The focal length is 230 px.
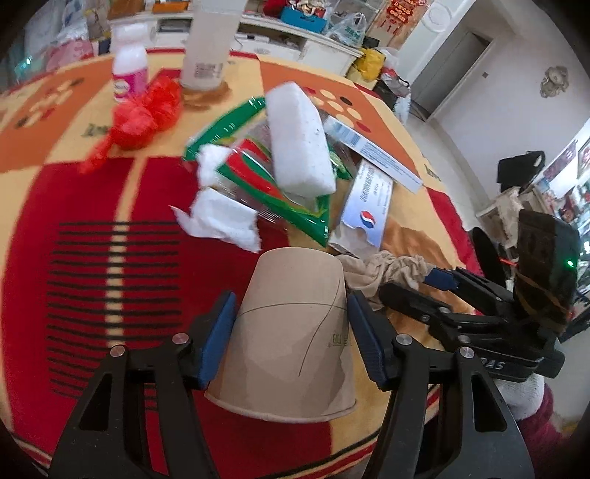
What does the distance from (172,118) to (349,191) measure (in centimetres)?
19.3

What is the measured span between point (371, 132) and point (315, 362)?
369 millimetres

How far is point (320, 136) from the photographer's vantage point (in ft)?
0.548

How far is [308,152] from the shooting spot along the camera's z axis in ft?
0.487

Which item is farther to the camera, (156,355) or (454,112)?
(454,112)

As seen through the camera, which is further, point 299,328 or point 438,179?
point 438,179

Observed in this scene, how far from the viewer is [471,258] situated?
0.287m

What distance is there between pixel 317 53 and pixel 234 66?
1.384 m

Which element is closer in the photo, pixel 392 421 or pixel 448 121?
pixel 392 421

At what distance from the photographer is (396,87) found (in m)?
1.421

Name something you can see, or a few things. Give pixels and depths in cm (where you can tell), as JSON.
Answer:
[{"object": "upturned brown paper cup", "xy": [291, 342], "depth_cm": 8.8}, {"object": "desk", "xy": [92, 258]}, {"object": "white foam block", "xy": [297, 147], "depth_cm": 14.8}]

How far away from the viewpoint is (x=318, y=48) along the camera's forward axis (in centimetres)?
116.9

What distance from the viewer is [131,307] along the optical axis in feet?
0.376

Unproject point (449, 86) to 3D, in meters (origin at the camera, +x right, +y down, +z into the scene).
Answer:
(2.413, -2.374, 2.231)

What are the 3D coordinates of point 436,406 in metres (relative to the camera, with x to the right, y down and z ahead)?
(0.144, 0.167, 0.146)

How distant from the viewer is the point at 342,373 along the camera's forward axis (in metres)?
0.087

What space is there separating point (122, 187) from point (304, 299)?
6.68 inches

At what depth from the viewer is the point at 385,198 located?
0.724 ft
